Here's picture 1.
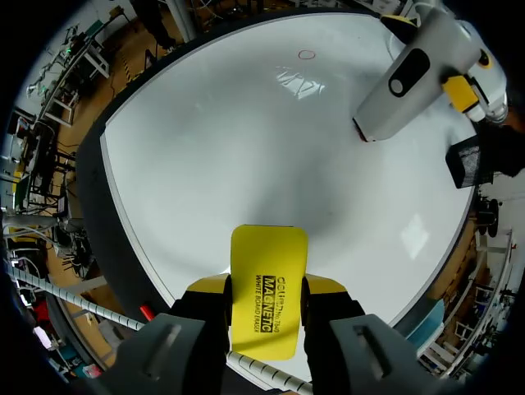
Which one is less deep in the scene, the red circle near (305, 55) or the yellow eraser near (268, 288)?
yellow eraser
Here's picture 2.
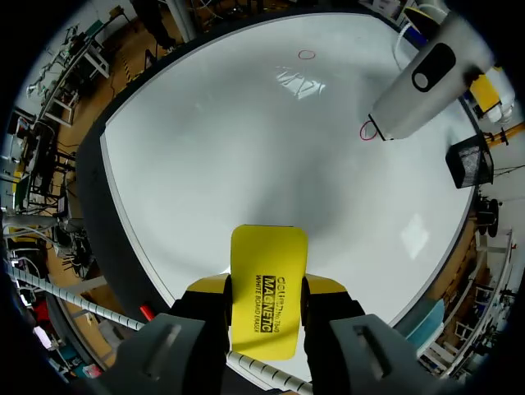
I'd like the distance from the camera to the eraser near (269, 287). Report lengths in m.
0.090
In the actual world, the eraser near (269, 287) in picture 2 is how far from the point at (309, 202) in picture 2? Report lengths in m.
0.113
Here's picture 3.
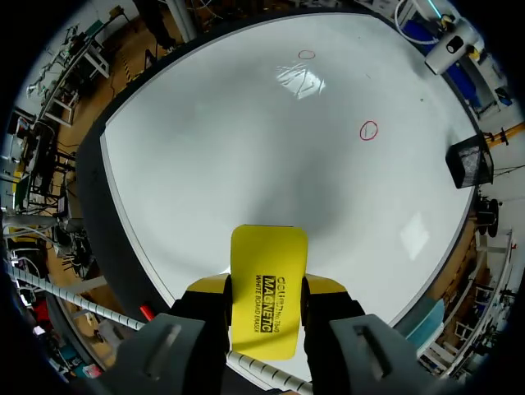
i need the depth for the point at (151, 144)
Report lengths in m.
0.194
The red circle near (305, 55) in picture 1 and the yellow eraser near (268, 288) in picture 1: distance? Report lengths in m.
0.316
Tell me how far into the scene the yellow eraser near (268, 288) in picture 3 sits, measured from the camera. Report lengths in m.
0.092
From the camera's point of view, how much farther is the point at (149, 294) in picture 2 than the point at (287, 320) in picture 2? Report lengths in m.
0.092
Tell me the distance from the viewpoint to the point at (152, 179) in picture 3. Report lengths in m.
0.189
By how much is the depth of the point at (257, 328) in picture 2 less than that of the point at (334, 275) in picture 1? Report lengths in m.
0.089
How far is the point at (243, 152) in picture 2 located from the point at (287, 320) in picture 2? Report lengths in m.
0.168
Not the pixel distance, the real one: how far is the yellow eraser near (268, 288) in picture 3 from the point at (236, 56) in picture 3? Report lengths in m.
0.310
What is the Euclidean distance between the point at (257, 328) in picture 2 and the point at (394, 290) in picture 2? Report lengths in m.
0.209
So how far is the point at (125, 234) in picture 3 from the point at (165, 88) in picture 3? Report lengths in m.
0.237
